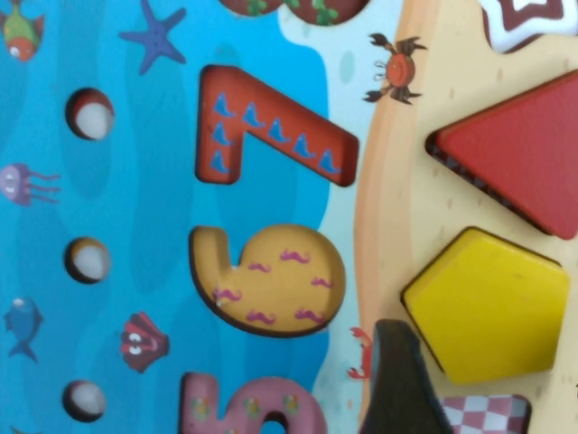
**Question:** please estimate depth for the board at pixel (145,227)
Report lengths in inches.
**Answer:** roughly 5.3 inches

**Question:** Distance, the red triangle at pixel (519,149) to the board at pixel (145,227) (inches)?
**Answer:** roughly 3.5 inches

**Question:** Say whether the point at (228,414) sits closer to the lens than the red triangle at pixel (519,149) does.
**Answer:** no

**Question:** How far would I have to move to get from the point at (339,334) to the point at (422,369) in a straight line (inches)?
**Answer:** roughly 1.8 inches

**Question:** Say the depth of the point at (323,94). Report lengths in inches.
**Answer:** roughly 4.9 inches

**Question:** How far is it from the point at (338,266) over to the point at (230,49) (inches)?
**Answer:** roughly 2.2 inches

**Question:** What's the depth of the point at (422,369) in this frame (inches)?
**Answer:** roughly 3.6 inches

